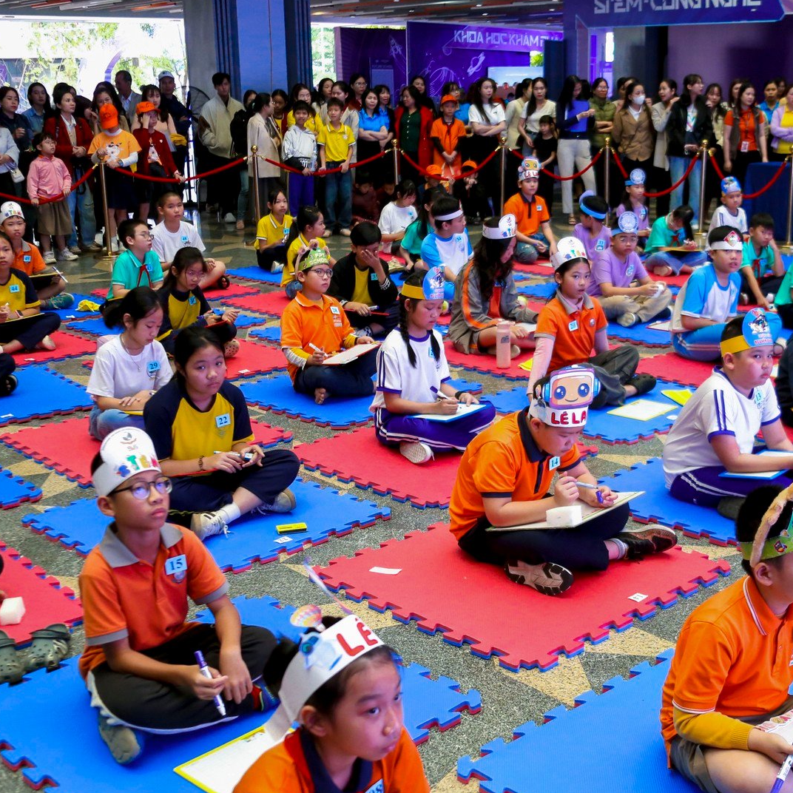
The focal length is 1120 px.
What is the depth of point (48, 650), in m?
4.984
